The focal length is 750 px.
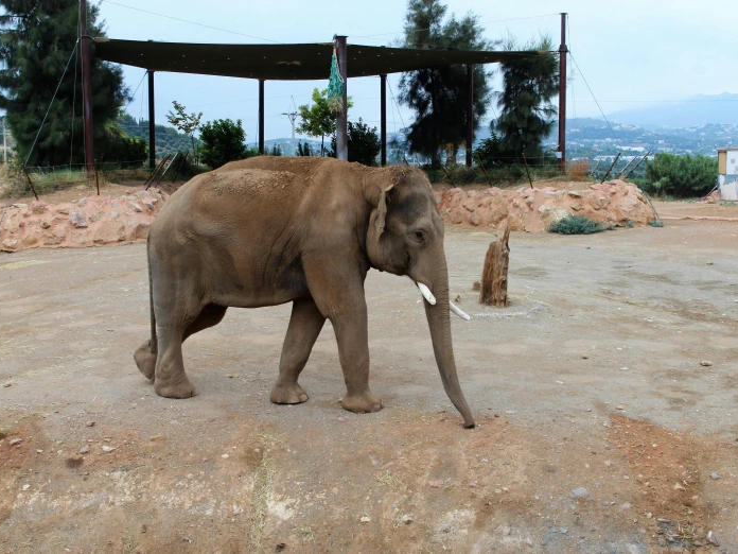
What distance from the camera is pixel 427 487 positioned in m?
5.35

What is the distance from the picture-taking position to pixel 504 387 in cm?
722

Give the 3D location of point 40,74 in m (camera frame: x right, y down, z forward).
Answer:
(-10.32, -6.35, 23.53)

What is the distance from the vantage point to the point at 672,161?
4894cm

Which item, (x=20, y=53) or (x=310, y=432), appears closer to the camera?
(x=310, y=432)

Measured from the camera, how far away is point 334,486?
5.38 m

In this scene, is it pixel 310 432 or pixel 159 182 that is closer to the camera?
pixel 310 432

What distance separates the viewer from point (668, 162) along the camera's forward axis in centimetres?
4894

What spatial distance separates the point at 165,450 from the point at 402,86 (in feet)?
91.5

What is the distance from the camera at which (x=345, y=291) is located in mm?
6112

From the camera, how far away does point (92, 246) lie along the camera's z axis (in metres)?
19.0

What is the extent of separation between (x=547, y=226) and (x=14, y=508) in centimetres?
1903

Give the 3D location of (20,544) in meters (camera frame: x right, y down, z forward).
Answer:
(-2.36, 1.82, 5.07)

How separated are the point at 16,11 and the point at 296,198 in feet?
71.9

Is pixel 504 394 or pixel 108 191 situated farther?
pixel 108 191

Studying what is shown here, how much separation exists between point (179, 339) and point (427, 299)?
2.41 m

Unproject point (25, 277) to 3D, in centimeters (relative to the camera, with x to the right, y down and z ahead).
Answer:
(-684, 1, 1491)

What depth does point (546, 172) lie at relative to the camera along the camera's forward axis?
1005 inches

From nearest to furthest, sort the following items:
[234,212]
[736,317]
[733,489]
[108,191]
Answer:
[733,489] → [234,212] → [736,317] → [108,191]

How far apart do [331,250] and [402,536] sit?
2.28 metres

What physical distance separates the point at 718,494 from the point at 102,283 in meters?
11.6

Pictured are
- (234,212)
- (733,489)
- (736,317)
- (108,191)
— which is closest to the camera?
(733,489)

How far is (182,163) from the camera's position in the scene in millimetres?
26780
